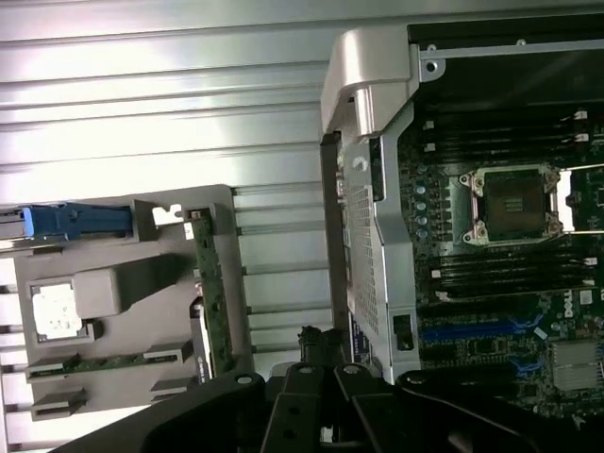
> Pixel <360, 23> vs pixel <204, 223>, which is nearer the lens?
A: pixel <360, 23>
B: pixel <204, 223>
B: pixel <204, 223>
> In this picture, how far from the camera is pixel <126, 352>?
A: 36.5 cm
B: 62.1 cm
A: 36.5 cm
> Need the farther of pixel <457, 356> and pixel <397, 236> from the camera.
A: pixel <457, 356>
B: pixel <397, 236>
A: pixel <457, 356>
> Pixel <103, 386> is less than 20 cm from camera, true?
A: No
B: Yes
A: No
